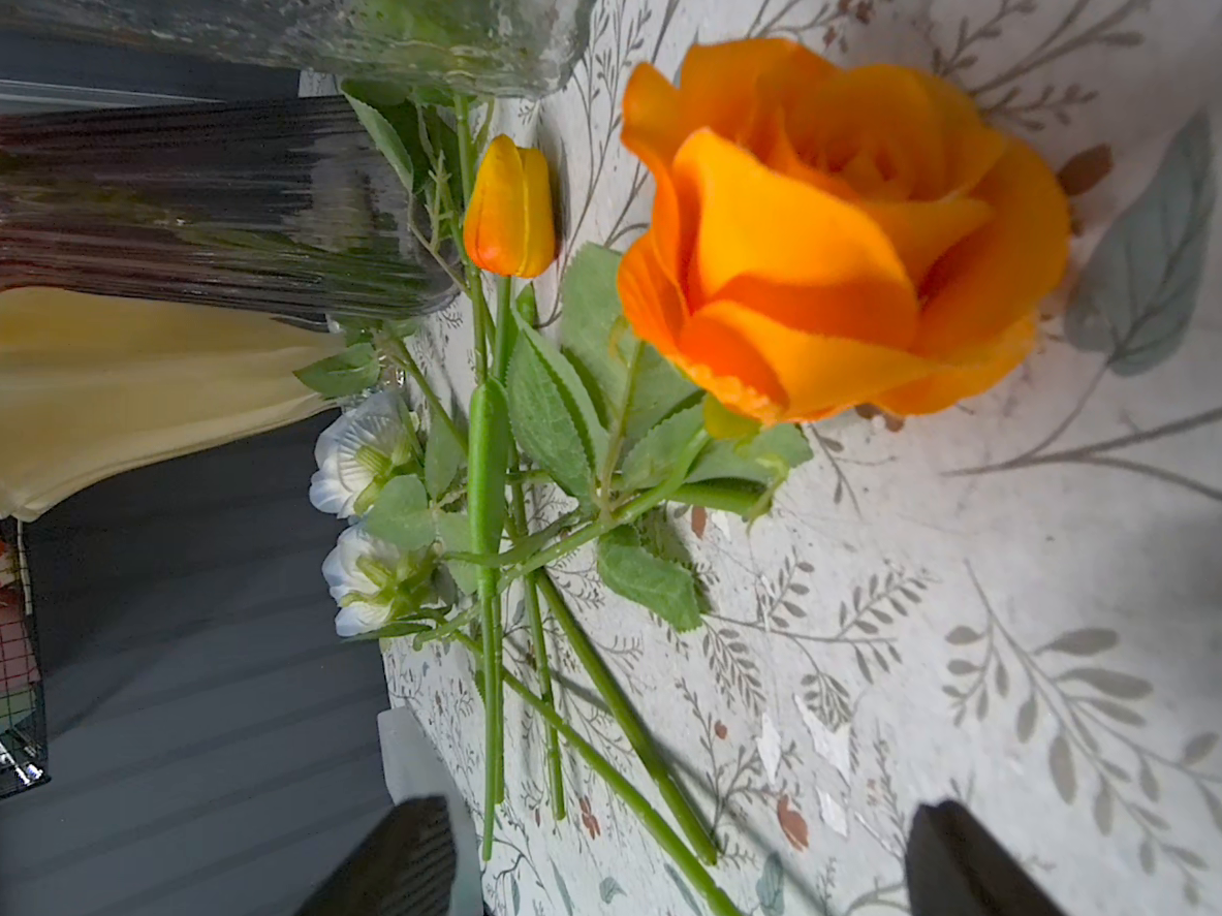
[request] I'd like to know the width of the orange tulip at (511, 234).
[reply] approximately 2.9 centimetres
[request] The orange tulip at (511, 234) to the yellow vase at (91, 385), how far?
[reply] approximately 31.8 centimetres
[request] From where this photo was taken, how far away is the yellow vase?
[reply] approximately 39.6 centimetres
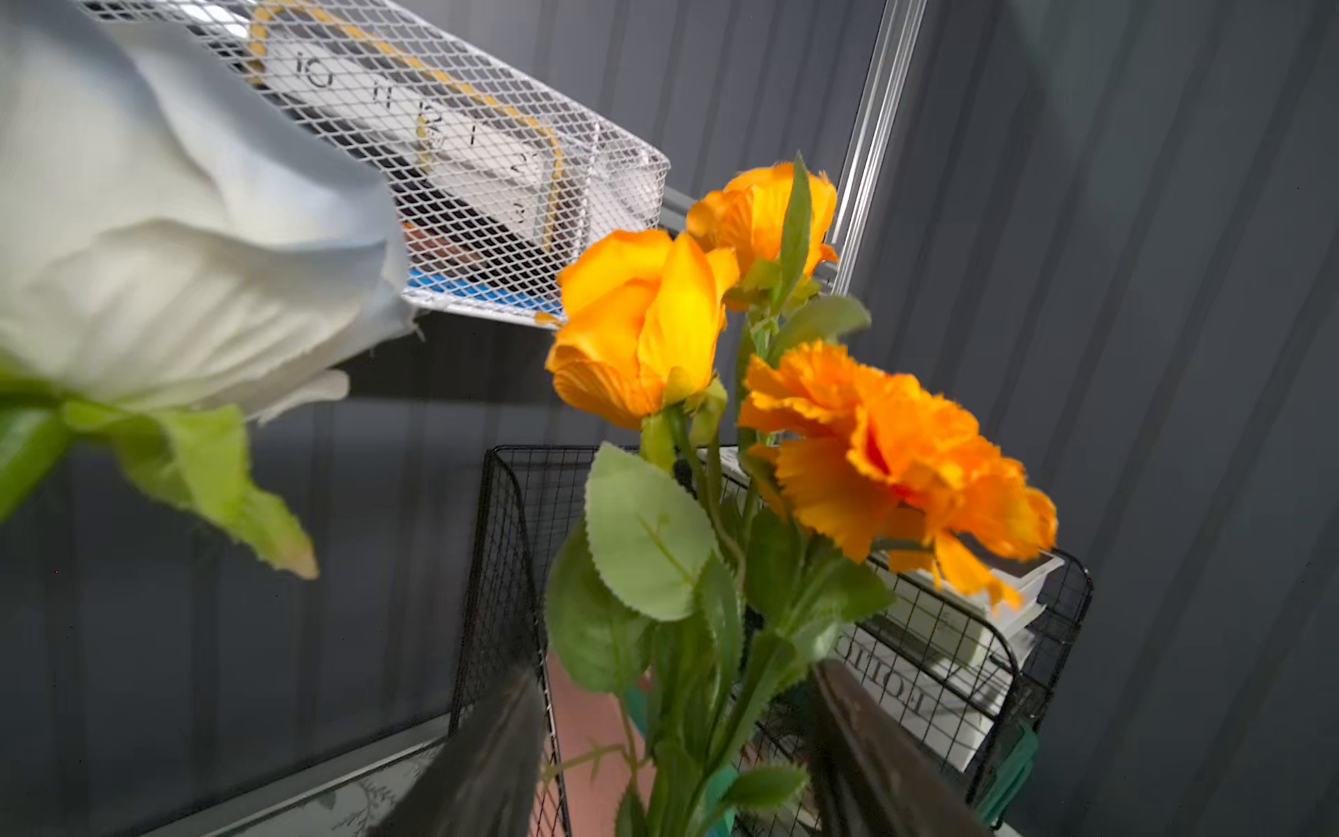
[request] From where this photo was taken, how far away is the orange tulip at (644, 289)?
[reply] approximately 14.5 centimetres
